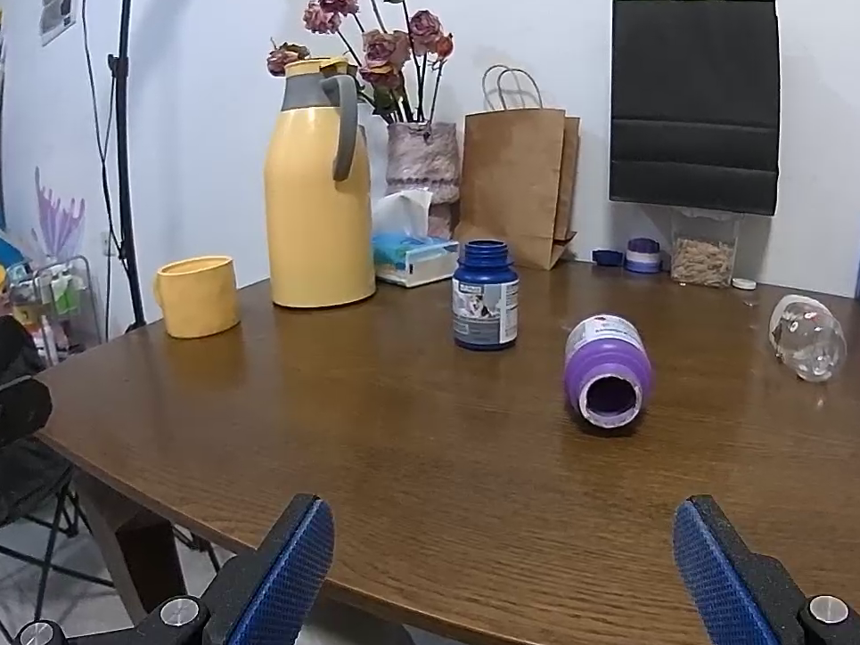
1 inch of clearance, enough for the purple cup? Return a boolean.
False

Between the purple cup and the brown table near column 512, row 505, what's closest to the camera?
Going with the brown table.

